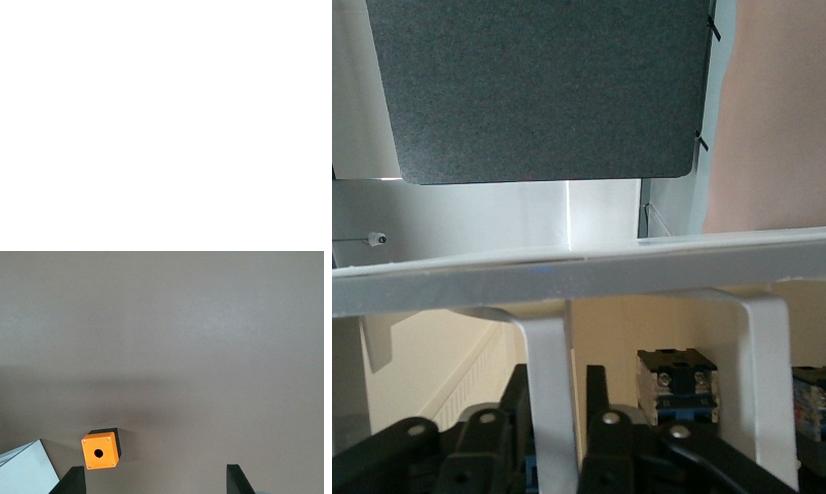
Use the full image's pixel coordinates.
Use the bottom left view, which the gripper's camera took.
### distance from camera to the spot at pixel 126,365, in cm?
60.1 centimetres

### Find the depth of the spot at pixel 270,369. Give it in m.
0.577 metres

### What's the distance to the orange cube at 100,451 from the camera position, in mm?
578 millimetres

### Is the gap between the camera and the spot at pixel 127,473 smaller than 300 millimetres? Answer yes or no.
no

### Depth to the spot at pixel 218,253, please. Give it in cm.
55.2 centimetres

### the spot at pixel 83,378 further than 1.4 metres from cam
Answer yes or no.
no

